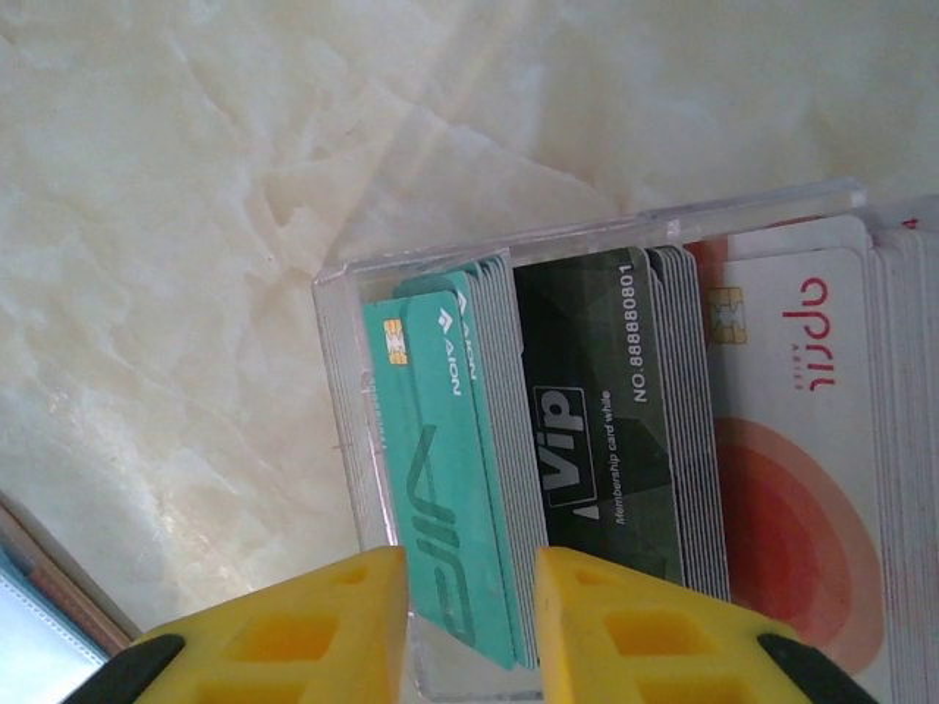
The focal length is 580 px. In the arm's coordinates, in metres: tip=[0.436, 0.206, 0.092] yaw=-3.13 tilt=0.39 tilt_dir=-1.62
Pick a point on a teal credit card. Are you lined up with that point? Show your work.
Teal credit card: at (426, 399)
Where the gripper would land: (468, 511)
Error right in the picture ≈ -0.009 m
Error up in the picture ≈ 0.023 m
Picture right, in the arm's axes = (cos(yaw), sin(yaw)) = (cos(-3.13), sin(-3.13)) = (-1.000, -0.012)
Picture up, in the arm's axes = (-sin(yaw), cos(yaw)) = (0.012, -1.000)
Move = error right × picture right + error up × picture up = -0.009 × (-1.000, -0.012) + 0.023 × (0.012, -1.000) = (0.009, -0.023) m
New position = tip + move = (0.436, 0.206) + (0.009, -0.023) = (0.445, 0.183) m
Length of the move = √(0.009² + (-0.023)²) = 0.025 m
Lined up (within 0.02 m)? 0.025 ≥ 0.02, so no
